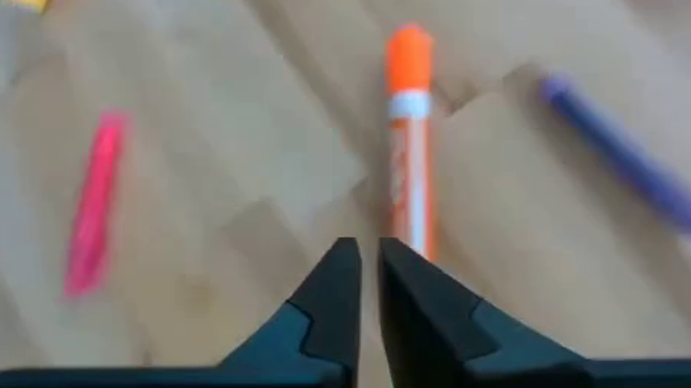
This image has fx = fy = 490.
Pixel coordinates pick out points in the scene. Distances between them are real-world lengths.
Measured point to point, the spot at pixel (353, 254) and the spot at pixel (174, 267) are 0.164 meters apart.
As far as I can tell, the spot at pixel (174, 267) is 0.233 meters from the camera.
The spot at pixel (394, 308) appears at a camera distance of 0.091 meters.
